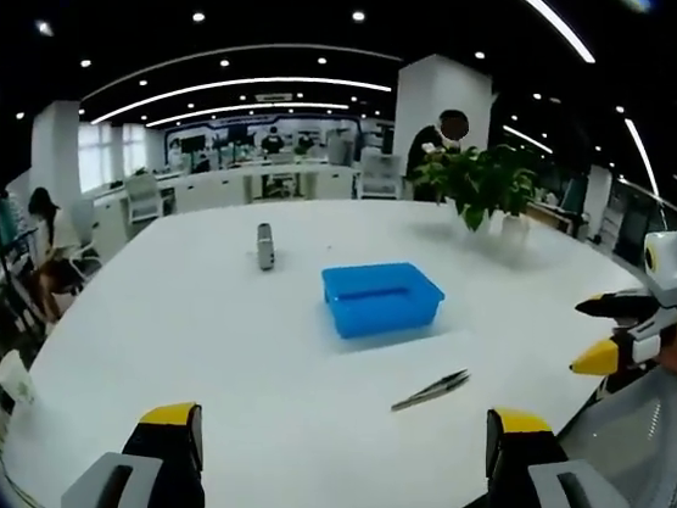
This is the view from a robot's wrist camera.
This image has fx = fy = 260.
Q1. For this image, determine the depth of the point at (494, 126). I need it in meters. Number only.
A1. 3.164

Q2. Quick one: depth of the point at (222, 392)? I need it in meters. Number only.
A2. 0.245

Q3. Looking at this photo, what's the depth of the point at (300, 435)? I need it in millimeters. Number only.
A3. 207

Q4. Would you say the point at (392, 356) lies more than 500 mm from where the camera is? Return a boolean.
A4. False

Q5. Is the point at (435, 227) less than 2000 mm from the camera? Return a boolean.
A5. True

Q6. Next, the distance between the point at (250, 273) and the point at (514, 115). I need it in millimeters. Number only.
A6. 5364

